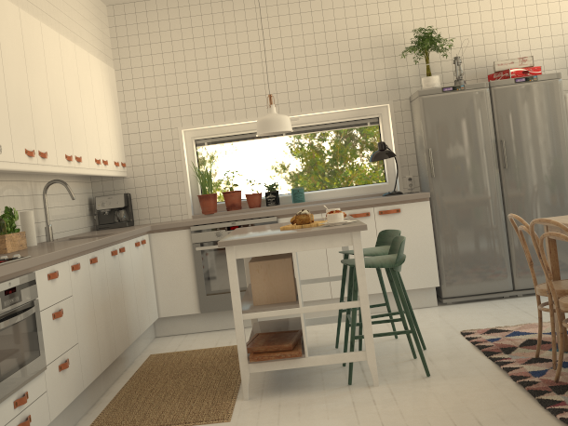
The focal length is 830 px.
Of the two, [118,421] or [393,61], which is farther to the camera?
[393,61]

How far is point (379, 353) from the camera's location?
17.2 feet

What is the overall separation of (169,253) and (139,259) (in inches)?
21.0

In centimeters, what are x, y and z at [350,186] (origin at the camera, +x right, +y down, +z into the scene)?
(59, -24, 742)

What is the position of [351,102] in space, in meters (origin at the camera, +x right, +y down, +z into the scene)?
(0.59, -0.96, 7.22)

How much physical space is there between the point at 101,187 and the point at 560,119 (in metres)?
3.90

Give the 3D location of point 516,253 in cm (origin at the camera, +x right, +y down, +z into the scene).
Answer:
(186, 32, 673)

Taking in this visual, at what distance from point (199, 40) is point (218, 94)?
50 cm

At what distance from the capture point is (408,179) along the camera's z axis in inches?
285

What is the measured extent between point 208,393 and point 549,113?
374 centimetres

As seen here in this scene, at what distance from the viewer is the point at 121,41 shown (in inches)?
285

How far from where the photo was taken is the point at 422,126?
672 centimetres

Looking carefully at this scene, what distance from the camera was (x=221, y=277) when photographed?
6698 millimetres

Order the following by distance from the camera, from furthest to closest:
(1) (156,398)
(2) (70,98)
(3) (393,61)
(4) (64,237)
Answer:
(3) (393,61) → (4) (64,237) → (2) (70,98) → (1) (156,398)

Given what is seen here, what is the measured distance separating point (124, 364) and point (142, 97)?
2650mm

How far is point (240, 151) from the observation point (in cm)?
743

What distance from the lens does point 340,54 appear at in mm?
7210

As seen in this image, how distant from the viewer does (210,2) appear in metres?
7.21

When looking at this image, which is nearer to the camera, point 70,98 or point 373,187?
point 70,98

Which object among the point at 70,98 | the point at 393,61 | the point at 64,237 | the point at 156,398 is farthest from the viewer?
the point at 393,61

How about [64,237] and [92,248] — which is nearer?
[92,248]

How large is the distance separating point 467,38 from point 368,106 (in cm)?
101

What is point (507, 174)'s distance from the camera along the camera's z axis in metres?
6.71
